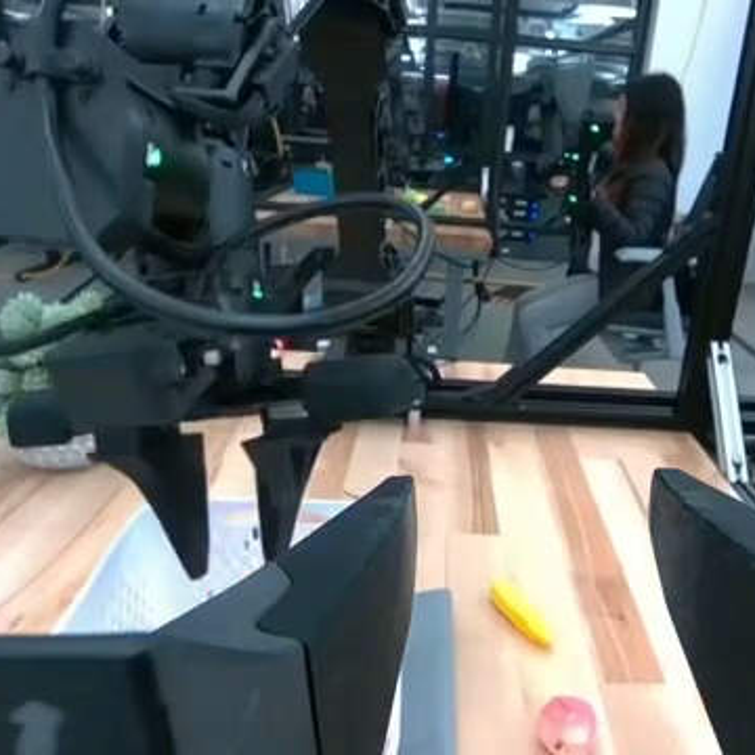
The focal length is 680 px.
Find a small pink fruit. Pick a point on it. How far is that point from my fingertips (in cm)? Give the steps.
Where the fingertips would meet: pixel (531, 503), depth ≈ 11.0 cm
Small pink fruit: pixel (567, 720), depth ≈ 35.0 cm
Forward = object depth − fingertip depth = 35.0 − 11.0 = 24.0 cm
Right of the fingertips ≈ 4.1 cm
Down from the fingertips ≈ 15.5 cm
Distance = √(forward² + right² + down²) = √(24.0² + 4.1² + 15.5²) = 28.9 cm
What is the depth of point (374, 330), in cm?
71.3
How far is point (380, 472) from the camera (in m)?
0.620
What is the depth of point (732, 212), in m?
0.672
